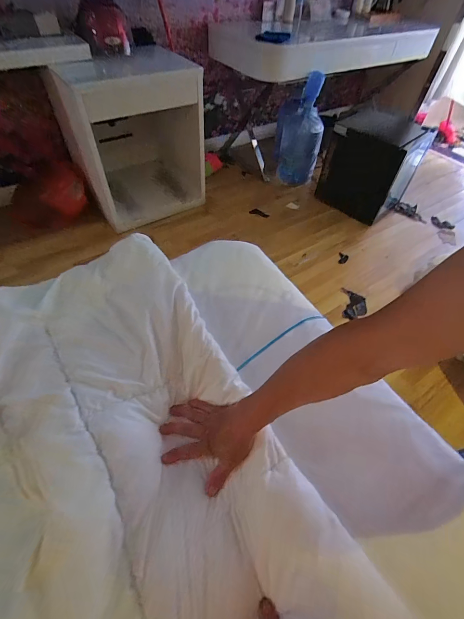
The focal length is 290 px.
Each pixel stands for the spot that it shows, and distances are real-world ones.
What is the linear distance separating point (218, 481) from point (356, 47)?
224.7 centimetres

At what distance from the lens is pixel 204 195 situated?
71.92 inches

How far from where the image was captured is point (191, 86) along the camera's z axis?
132.7 centimetres

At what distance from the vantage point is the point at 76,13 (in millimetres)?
1351

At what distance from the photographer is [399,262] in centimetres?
160.1

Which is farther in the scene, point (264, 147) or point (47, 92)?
point (264, 147)

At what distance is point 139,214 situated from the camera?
1.834 meters

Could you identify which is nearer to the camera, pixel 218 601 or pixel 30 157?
pixel 218 601

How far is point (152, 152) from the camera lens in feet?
5.407

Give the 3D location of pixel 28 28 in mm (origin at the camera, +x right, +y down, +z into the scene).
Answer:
(-914, -1263, 1324)

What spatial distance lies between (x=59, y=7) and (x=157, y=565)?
205.2cm

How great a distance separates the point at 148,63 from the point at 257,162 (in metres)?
1.032

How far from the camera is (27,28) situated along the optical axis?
1.325 meters

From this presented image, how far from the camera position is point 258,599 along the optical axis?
416 mm

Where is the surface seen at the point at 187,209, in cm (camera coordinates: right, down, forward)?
(-27.6, -62.9, 184.5)

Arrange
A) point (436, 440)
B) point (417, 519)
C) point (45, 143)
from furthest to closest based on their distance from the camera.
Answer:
point (45, 143) > point (436, 440) > point (417, 519)

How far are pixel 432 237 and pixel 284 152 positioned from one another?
1.073 meters

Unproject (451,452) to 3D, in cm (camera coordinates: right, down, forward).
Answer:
(40.5, 26.4, 54.4)

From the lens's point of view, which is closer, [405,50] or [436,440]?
[436,440]

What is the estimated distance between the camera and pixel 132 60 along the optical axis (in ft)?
4.601

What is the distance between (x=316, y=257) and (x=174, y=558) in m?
1.457

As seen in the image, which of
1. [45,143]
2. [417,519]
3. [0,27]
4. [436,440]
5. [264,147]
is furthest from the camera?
[264,147]

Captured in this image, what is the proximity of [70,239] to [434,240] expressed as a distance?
2066mm
